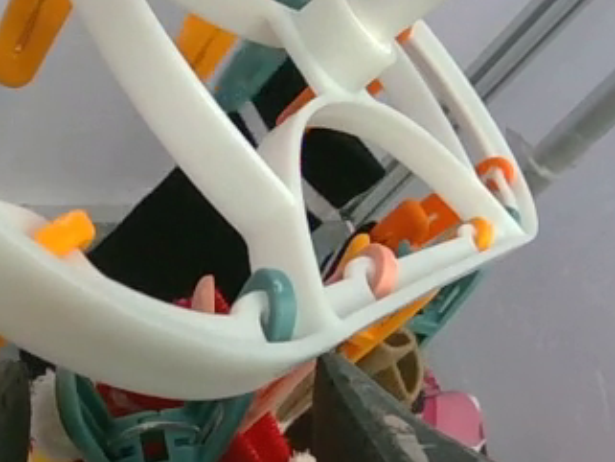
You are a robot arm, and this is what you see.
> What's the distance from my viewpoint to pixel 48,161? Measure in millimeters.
Roughly 695 mm
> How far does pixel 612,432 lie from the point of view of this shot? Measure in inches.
Roughly 30.3 in
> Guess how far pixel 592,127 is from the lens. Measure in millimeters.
Roughly 442 mm
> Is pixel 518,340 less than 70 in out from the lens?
Yes
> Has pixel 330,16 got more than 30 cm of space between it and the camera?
No
